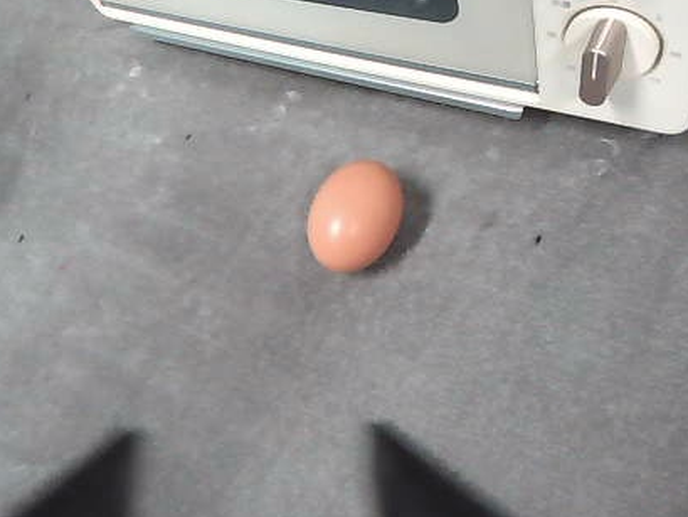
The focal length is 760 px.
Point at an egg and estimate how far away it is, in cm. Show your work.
Position in the image: (359, 206)
Opposite edges: (329, 267), (381, 164)
Apparent span = √((381 − 329)² + (267 − 164)²) = 115 px
True span ≈ 5.6 cm
Distance = focal length × true span ÷ apparent span = 760 × 5.6 ÷ 115 = 37.0 cm
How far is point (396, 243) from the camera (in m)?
0.376
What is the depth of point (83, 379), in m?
0.404
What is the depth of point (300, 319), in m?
0.375
